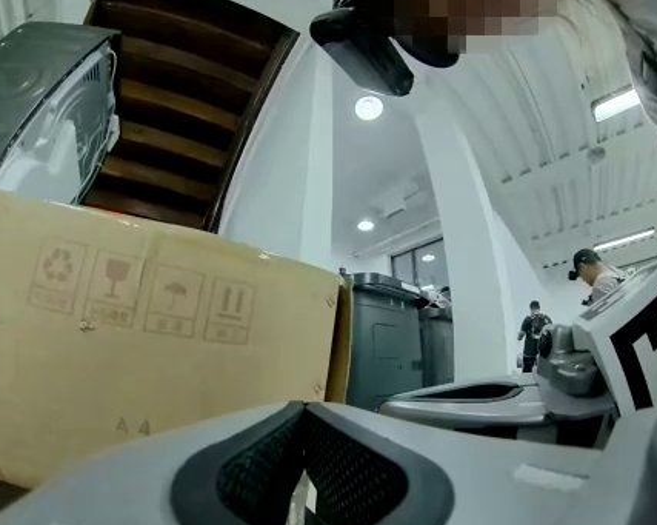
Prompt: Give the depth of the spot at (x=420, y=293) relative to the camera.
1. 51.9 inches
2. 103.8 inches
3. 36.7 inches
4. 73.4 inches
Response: 3. 36.7 inches

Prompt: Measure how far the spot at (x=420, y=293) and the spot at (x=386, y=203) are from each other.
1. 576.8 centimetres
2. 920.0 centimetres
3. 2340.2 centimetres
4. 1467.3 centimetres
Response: 1. 576.8 centimetres

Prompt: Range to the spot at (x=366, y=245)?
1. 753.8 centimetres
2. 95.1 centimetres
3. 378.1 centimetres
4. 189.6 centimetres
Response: 1. 753.8 centimetres

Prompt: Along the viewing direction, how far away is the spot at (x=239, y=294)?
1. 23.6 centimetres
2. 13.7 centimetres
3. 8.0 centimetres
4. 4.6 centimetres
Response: 1. 23.6 centimetres

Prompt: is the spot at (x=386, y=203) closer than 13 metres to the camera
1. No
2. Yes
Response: 2. Yes

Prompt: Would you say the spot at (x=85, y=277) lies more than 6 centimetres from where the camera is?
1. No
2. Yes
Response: 2. Yes

